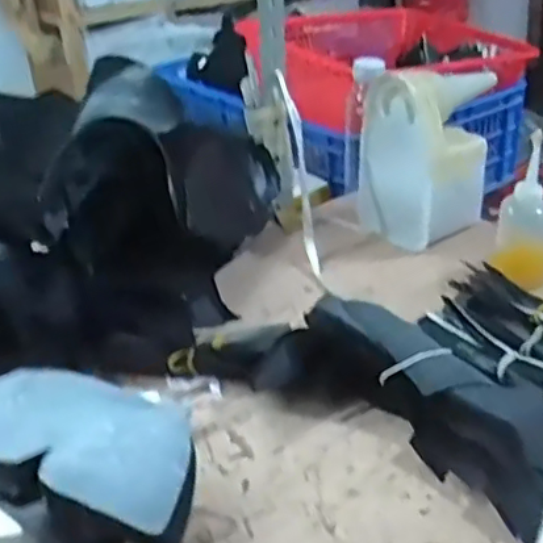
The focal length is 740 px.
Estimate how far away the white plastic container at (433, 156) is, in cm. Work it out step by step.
Endpoints: (419, 68), (419, 252)
Actual size ≈ 22.9 cm
Size in the image = 252 − 68 = 184 px
Distance from the camera = focal length × actual size ÷ size in the image = 740 × 22.9 ÷ 184 = 92.1 cm
